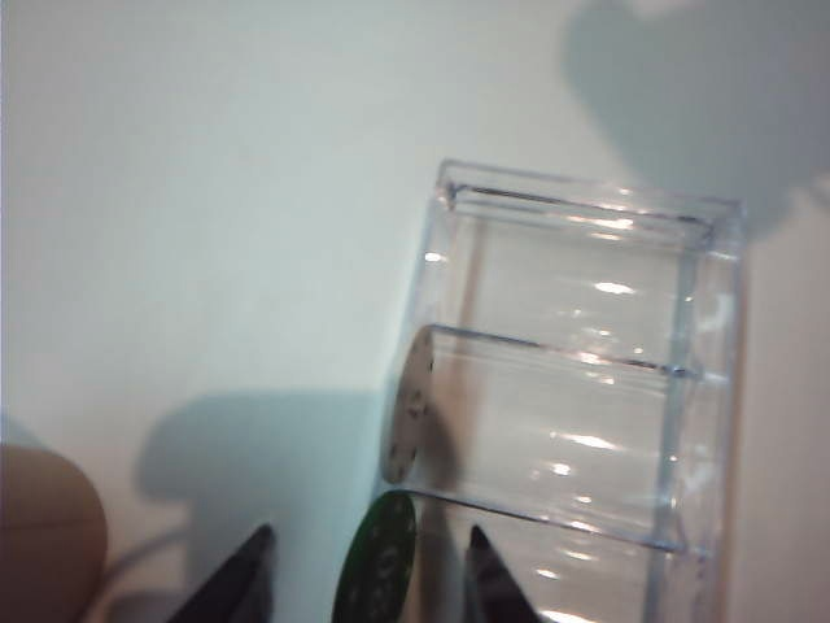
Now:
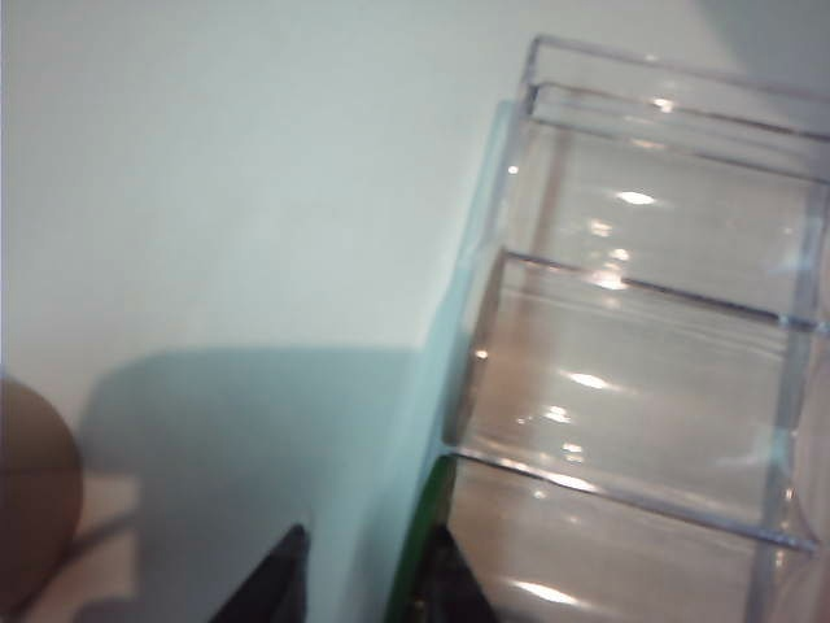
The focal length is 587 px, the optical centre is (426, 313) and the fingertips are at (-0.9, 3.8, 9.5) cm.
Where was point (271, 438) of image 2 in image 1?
[256, 477]
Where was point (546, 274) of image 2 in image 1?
[472, 337]
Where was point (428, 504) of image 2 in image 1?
[370, 529]
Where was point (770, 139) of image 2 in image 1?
[647, 222]
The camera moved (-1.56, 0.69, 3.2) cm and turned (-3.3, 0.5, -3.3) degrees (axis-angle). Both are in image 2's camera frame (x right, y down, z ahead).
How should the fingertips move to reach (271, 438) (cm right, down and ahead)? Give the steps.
Same point in image 1: (256, 477)
Lens distortion: small
Corrected for the turn = (256, 477) rotated by (3.3, -0.5, 3.3) degrees = (245, 431)
Shift in x = 245 - 271 = -26 px
Pixels from centre = 245 - 426 = -181 px
Depth = (focal length * move right - pixels from centre * move ahead) / shift = (587 * (-1.56) - (-181) * 3.2) / (-26) = (-915.72 - (-579.2)) / (-26) = -336.52 / (-26) = 12.9 cm
Right of the camera = (x - centre x) * depth / focal length = (271 - 426) * 12.9 / 587 = -3.4 cm
Down from the camera = (y - centre y) * depth / focal length = (438 - 313) * 12.9 / 587 = 2.7 cm
Offset = (right, down, depth) - fingertips = (-3.4, 2.7, 12.9) - (-0.9, 3.8, 9.5) = (-2.5, -1.1, 3.4) cm
If I closed now, would that point be between the fingertips? no
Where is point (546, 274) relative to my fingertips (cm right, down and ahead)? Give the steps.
Same point in image 1: (472, 337)
Lens distortion: small
Corrected for the turn = (472, 337) rotated by (3.3, -0.5, 3.3) degrees = (466, 306)
Shift in x = 466 - 546 = -80 px
Pixels from centre = 466 - 426 = 40 px
Depth = (focal length * move right - pixels from centre * move ahead) / shift = (587 * (-1.56) - 40 * 3.2) / (-80) = (-915.72 - 128) / (-80) = -1043.72 / (-80) = 13.0 cm
Right of the camera = (x - centre x) * depth / focal length = (546 - 426) * 13.0 / 587 = 2.7 cm
Down from the camera = (y - centre y) * depth / focal length = (274 - 313) * 13.0 / 587 = -0.9 cm
Offset = (right, down, depth) - fingertips = (2.7, -0.9, 13.0) - (-0.9, 3.8, 9.5) = (3.6, -4.7, 3.5) cm
If I closed now, would that point be between the fingertips? no
